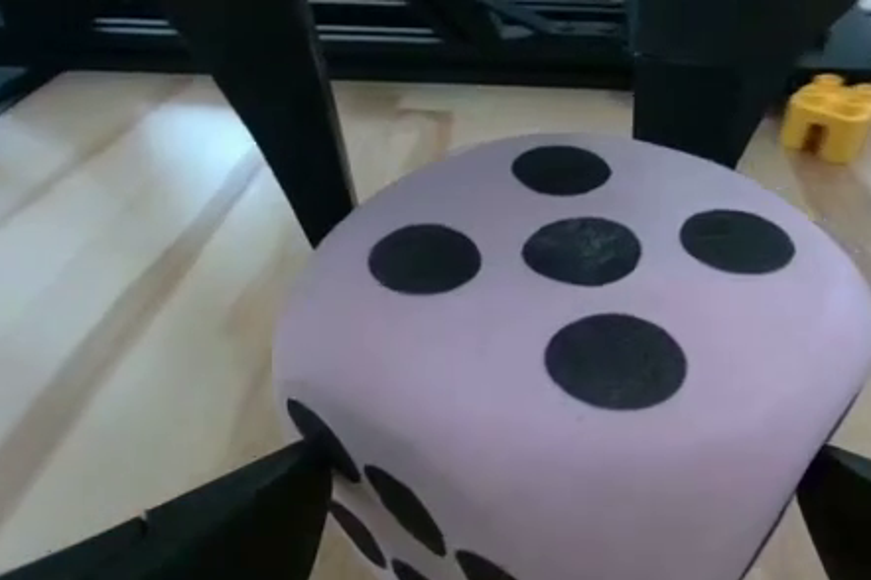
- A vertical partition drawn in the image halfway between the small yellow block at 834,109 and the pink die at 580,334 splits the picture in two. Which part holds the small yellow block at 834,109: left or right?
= right
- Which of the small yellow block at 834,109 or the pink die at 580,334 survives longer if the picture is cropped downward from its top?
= the pink die
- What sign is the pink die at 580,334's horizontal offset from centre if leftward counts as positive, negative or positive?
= negative
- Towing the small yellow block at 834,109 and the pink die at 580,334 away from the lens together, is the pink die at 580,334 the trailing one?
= yes
